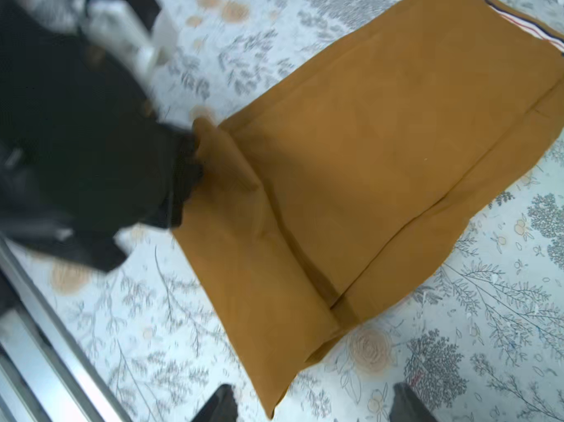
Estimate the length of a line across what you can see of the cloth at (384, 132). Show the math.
True span ≈ 46.9 cm
Edge pixels: (206, 292), (518, 13)
Span in pixels = √((518 - 206)² + (292 - 13)²) = 419 px
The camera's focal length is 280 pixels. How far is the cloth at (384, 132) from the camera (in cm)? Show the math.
Distance from the camera = focal length · true span / span in pixels = 280 · 46.9 / 419 = 31.3 cm
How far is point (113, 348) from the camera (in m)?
0.251
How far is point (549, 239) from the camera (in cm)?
29.5
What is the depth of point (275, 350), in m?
0.211
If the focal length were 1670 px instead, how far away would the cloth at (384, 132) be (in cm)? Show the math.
Distance from the camera = focal length · true span / span in pixels = 1670 · 46.9 / 419 = 186.9 cm
